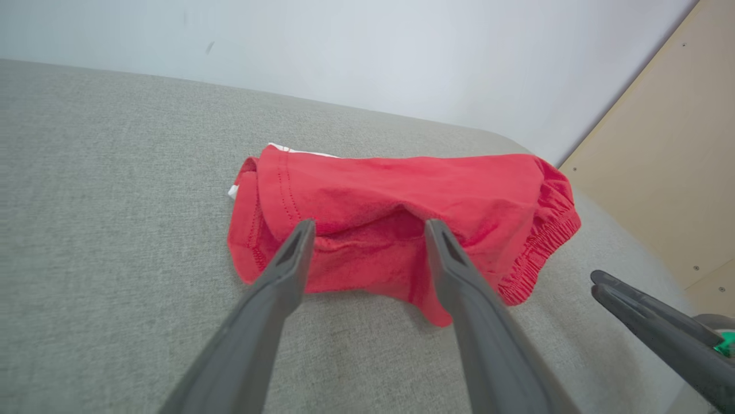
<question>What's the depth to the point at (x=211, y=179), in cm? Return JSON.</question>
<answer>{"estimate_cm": 19.9}</answer>
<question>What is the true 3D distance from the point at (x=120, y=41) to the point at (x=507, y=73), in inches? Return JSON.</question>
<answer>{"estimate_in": 26.9}</answer>
